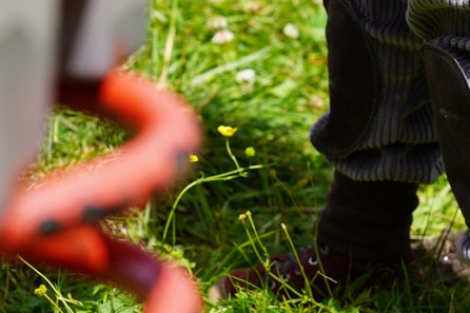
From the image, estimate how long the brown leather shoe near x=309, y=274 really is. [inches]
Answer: ~6.0 inches
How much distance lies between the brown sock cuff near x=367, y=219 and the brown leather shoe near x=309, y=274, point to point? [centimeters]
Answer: ~6.9 centimeters
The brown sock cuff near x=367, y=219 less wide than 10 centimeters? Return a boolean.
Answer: True
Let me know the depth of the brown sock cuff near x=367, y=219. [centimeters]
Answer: ~148.6 centimeters
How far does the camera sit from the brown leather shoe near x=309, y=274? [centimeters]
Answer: ~151.0 centimeters
